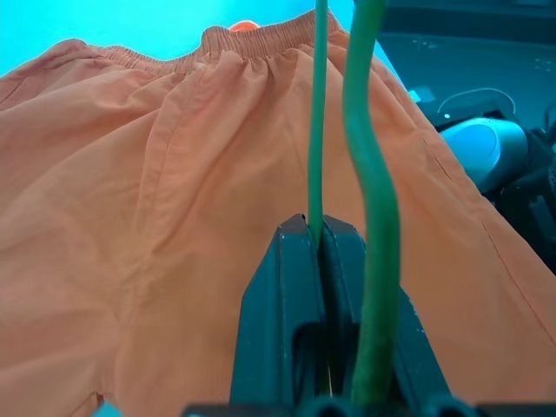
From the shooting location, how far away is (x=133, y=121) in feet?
0.704

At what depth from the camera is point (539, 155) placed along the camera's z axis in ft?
1.186

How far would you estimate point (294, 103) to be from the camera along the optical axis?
0.750 feet

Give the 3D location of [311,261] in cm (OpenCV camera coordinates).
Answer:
(0.7, 1.1, 6.9)

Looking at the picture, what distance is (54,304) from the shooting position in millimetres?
173

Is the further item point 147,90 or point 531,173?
point 531,173

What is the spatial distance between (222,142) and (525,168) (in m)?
0.344

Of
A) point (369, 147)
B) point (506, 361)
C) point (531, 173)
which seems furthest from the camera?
point (531, 173)

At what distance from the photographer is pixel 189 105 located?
8.51 inches

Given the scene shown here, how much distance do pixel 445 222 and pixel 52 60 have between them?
0.950 feet

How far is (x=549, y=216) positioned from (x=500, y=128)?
0.118 metres

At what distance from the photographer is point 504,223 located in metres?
0.201

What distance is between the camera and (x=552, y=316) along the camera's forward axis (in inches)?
7.00

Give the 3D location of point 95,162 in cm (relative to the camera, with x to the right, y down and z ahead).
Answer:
(-11.1, -2.7, 20.5)

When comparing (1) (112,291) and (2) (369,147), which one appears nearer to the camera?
(2) (369,147)

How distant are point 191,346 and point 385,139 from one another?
0.165m

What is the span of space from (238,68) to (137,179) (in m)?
0.105

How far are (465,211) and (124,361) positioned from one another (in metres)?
0.201

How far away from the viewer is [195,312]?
0.567 feet

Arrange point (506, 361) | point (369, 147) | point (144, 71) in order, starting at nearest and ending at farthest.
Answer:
point (369, 147) < point (506, 361) < point (144, 71)

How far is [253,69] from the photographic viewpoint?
0.247 metres

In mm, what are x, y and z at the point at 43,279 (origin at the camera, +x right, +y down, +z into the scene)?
(-126, 39, 179)

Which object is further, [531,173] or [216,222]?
[531,173]
